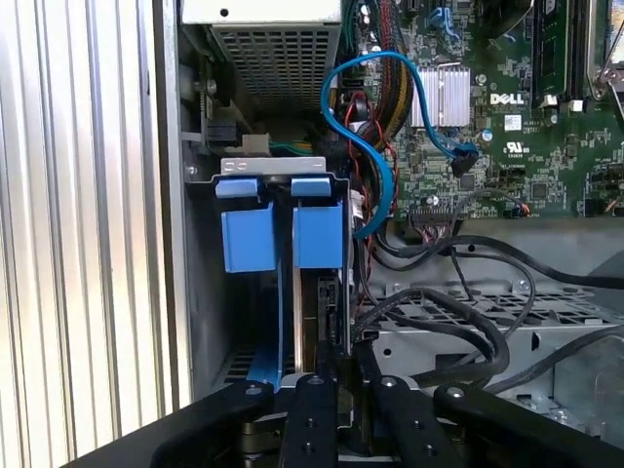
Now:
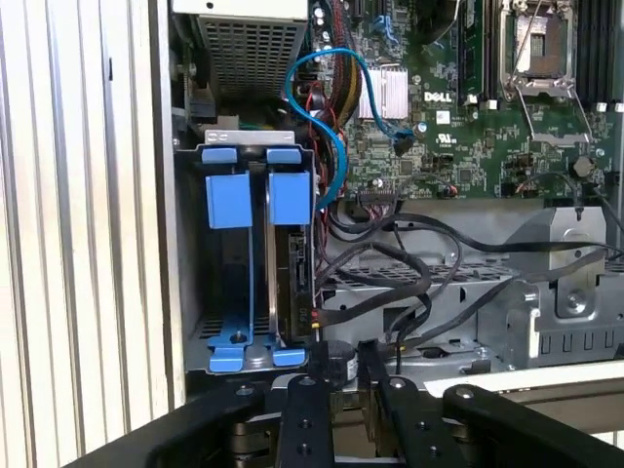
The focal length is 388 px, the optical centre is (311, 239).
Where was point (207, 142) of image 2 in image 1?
[223, 173]
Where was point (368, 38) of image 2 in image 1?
[423, 35]
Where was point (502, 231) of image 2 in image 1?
[586, 257]
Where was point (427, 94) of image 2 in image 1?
[494, 96]
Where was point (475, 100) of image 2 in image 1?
[554, 102]
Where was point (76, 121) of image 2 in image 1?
[113, 139]
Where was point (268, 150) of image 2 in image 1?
[293, 180]
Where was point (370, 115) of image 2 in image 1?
[423, 125]
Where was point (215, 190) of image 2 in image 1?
[232, 228]
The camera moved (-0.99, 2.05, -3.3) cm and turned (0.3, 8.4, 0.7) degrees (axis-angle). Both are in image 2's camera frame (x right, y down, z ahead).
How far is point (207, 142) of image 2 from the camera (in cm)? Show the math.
Match in image 1: (223, 173)
Lens distortion: small
With the camera's turn undone = (223, 173) rotated by (-0.3, -8.4, -0.7) degrees = (160, 174)
Shift in x = 160 - 207 = -47 px
Pixels from centre = 160 - 311 = -151 px
Depth = (focal length · move right - pixels from centre · move ahead) / shift = (388 · (-0.99) - (-151) · (-3.3)) / (-47) = (-384.12 - 498.3) / (-47) = -882.42 / (-47) = 18.8 cm
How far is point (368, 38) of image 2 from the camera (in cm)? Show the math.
Match in image 1: (423, 35)
Lens distortion: small
With the camera's turn undone = (423, 35) rotated by (-0.3, -8.4, -0.7) degrees = (361, 43)
Shift in x = 361 - 368 = -7 px, too small to triangulate
Estimated depth ≈ 33.0 cm
